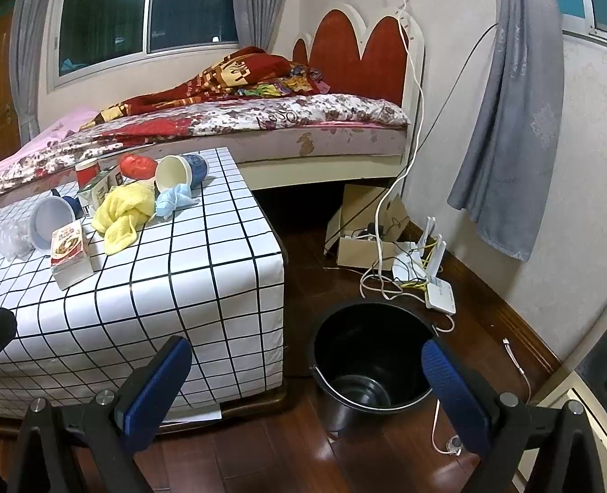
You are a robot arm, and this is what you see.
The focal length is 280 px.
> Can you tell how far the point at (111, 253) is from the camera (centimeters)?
29.0 cm
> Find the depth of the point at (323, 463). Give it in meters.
0.443 m
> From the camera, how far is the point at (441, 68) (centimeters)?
77.9 cm
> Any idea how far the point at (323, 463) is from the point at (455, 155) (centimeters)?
100.2 cm
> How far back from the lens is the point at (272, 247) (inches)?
12.0 in
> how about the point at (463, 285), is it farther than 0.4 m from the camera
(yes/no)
Yes
